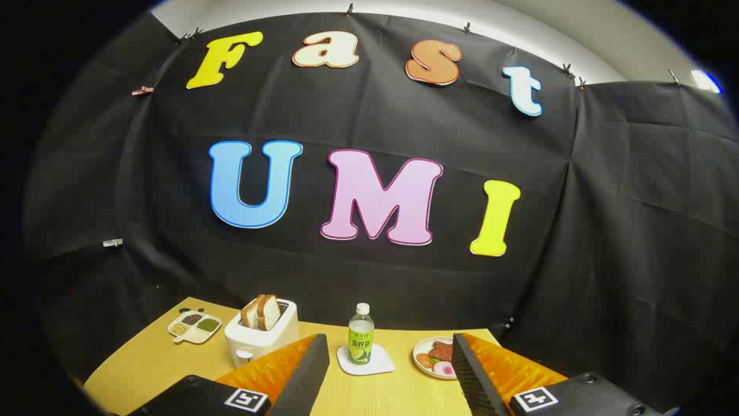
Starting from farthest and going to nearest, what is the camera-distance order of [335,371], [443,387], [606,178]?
1. [606,178]
2. [335,371]
3. [443,387]

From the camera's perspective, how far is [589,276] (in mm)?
662

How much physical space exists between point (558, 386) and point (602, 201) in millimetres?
1017

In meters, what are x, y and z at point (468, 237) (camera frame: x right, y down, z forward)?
(0.316, 0.102, 0.766)

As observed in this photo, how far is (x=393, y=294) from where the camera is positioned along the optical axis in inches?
30.24

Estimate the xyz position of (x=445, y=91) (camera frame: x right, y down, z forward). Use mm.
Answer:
(229, -438, 719)

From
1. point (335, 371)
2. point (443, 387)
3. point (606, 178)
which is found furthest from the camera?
point (606, 178)

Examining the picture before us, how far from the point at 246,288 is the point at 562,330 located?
122.0cm

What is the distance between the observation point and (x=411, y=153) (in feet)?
2.39

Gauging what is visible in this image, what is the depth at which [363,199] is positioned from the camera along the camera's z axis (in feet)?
2.40

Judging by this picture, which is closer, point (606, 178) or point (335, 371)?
point (335, 371)

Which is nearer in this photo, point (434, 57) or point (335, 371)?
point (335, 371)

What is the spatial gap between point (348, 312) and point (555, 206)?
2.866ft

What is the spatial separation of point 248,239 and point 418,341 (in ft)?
2.13

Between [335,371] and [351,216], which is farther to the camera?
[351,216]

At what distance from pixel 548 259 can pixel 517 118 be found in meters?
0.63

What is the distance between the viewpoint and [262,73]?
2.234ft

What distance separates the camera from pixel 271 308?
514 mm

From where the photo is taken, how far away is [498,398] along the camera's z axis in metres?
0.06

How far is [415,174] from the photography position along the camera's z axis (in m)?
0.73

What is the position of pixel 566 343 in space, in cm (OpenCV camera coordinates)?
(78.5, 60.1, 64.5)

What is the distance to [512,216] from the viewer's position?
0.77 meters

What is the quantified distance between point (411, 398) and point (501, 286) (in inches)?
22.89
